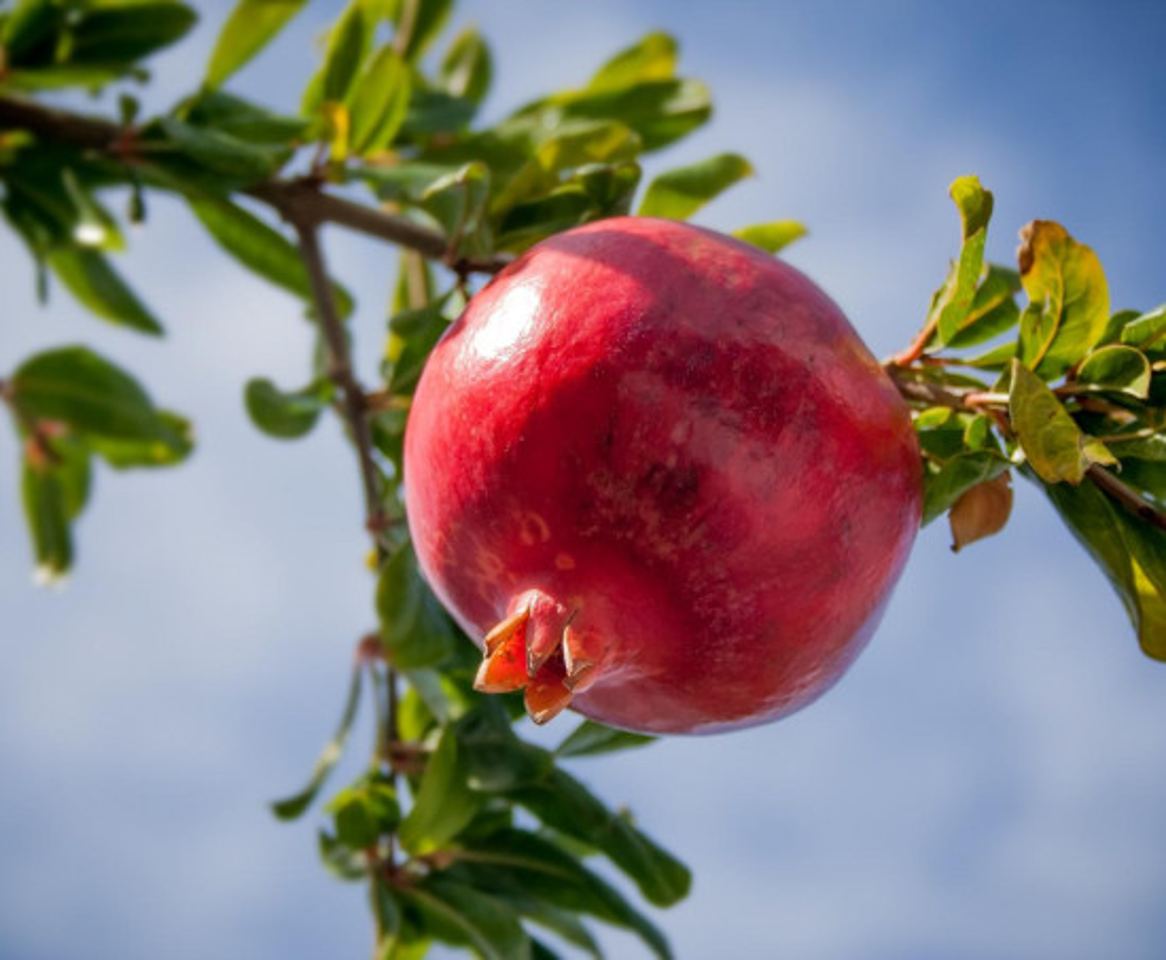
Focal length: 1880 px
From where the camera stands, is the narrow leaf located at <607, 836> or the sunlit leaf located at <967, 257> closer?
The sunlit leaf is closer to the camera.
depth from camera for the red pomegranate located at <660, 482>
Around 0.280 m.
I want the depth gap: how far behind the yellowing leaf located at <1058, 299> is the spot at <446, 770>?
The spot at <446, 770> is 0.078 m farther back.
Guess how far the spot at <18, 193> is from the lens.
Depth: 0.517 m.
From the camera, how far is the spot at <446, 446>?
Maybe 0.293 m.
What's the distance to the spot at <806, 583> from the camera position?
Roughly 0.288 m from the viewpoint.
